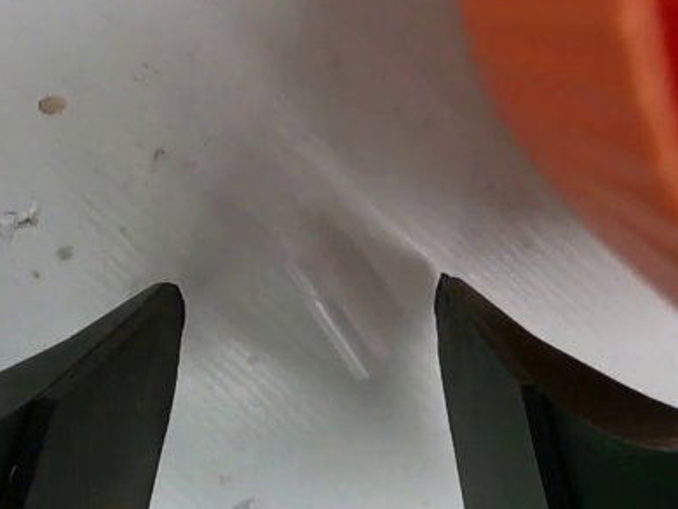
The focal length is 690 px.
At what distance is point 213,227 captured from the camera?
15.2 centimetres

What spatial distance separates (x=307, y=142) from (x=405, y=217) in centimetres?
2.7

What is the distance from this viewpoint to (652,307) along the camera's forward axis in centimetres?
16.2

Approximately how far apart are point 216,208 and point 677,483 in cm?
11.7

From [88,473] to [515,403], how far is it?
0.057 meters

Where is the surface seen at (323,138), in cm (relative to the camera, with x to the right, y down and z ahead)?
(-0.3, -2.5, 14.6)

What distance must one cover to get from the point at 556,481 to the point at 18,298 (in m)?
0.128

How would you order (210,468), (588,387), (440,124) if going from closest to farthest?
1. (588,387)
2. (440,124)
3. (210,468)

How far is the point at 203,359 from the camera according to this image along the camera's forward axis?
0.535 feet

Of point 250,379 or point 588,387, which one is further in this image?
point 250,379

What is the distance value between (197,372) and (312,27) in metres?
0.083

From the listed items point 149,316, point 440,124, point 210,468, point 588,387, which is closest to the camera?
point 588,387

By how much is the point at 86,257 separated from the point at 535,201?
0.331 ft

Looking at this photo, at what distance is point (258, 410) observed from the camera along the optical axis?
168mm

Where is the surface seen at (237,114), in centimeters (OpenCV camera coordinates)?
(-2.1, -3.0, 14.4)

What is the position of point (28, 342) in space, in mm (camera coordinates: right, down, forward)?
(-72, 20, 160)

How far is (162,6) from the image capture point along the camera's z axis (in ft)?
0.446

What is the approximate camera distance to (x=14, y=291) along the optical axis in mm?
156

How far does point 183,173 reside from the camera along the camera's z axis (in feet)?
0.485

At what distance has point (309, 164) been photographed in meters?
0.148

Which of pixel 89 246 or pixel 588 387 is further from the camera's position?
pixel 89 246

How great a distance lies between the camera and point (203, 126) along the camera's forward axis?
145 millimetres

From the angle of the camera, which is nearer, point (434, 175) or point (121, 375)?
point (121, 375)
